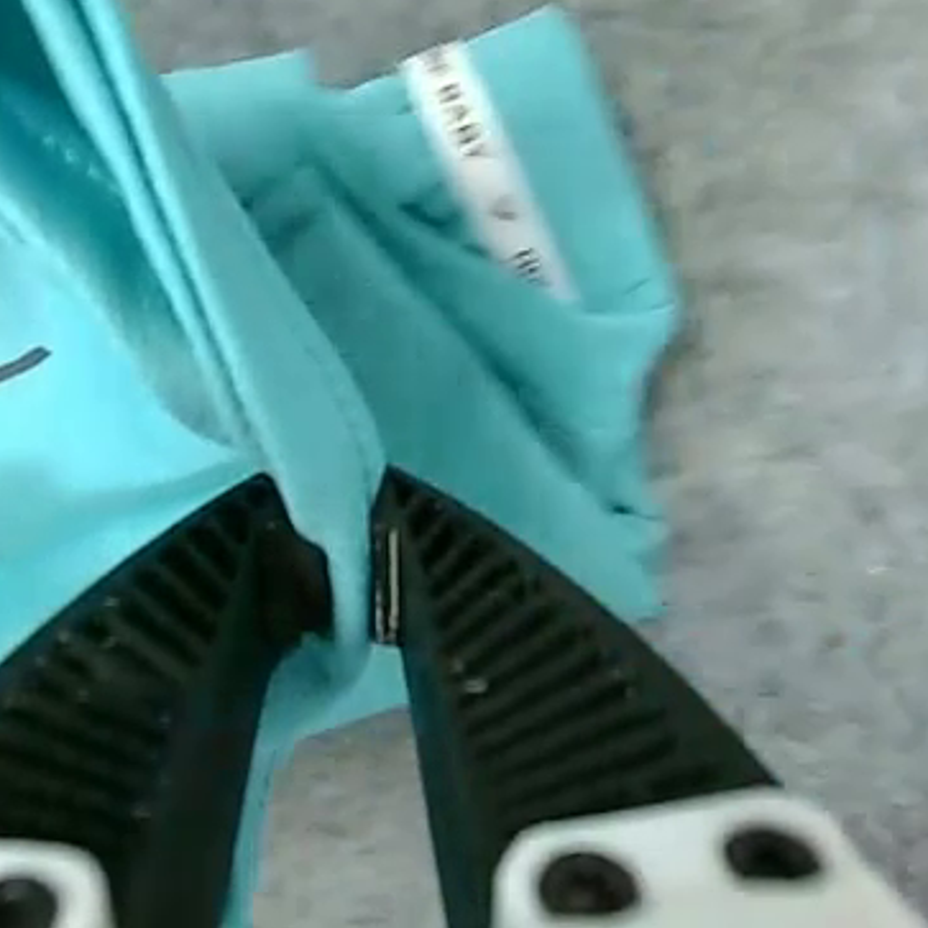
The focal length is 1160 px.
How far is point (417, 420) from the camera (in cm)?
20.5
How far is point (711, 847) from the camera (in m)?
0.074
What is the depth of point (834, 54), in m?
0.227
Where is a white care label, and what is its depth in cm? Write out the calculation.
Position in the image: (448, 90)
Opposite edges: (429, 52), (537, 284)
Size in the image = √((537 − 429)² + (284 − 52)²) = 256 px
Actual size ≈ 4.8 cm
Depth = focal length × actual size / size in the image = 1160 × 4.8 / 256 = 21.8 cm
